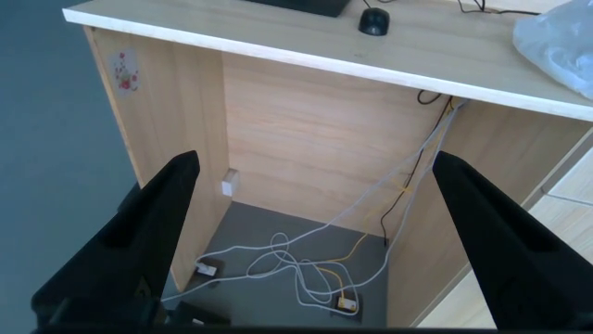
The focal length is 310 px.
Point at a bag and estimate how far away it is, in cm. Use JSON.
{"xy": [552, 35], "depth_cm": 40.2}
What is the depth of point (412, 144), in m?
0.987
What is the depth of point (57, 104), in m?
1.662
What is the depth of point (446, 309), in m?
0.756
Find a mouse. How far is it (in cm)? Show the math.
Position in the image: (373, 26)
Opposite edges: (360, 18), (388, 25)
Span in the image = sqrt((388 - 360)**2 + (25 - 18)**2) = 29 px
Real span ~ 4.6 cm
Depth = focal length * real span / span in the image = 310 * 4.6 / 29 = 49.2 cm
